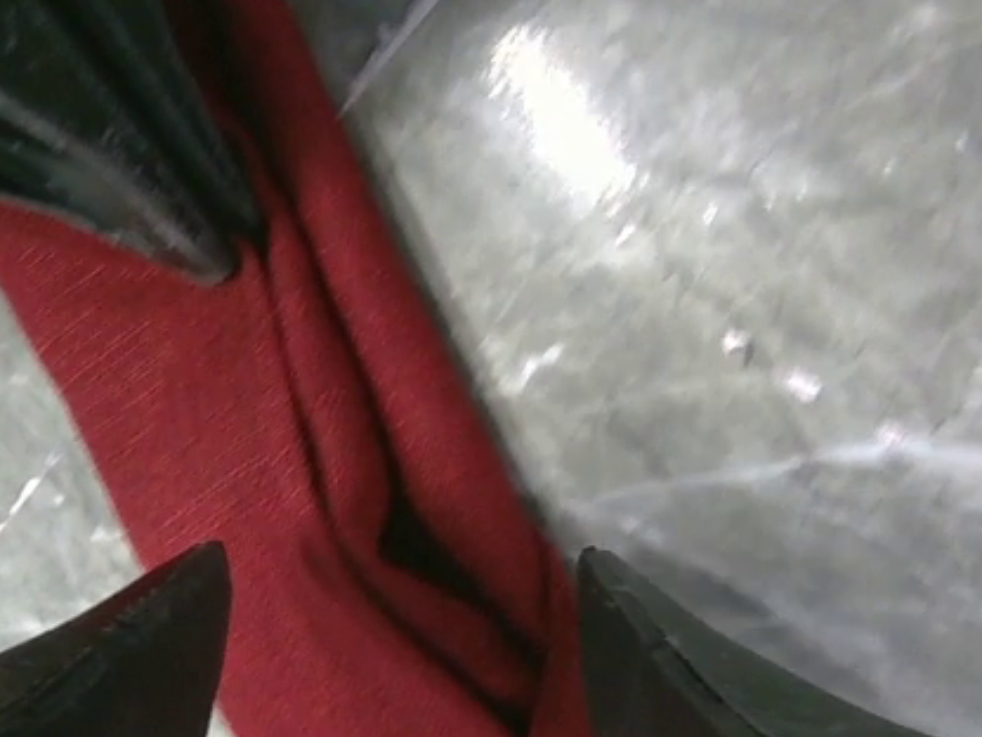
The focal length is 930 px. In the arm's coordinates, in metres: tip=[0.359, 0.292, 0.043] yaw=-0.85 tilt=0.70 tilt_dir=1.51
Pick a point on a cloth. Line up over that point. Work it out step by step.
Cloth: at (369, 579)
Where the gripper would land: (447, 531)
Offset right in the picture: about -0.011 m
Offset up in the picture: about -0.009 m
Picture right, in the arm's axes = (cos(yaw), sin(yaw)) = (cos(-0.85), sin(-0.85)) = (0.660, -0.751)
Picture up, in the arm's axes = (-sin(yaw), cos(yaw)) = (0.751, 0.660)
Move = offset right * picture right + offset up * picture up = -0.011 * (0.660, -0.751) + (-0.009) * (0.751, 0.660) = (-0.014, 0.002) m
Target = tip + move = (0.359, 0.292) + (-0.014, 0.002) = (0.345, 0.294) m
Length of the move = sqrt((-0.014)^2 + 0.002^2) = 0.014 m
Already lined up (within 0.02 m)? 0.014 < 0.02, so yes
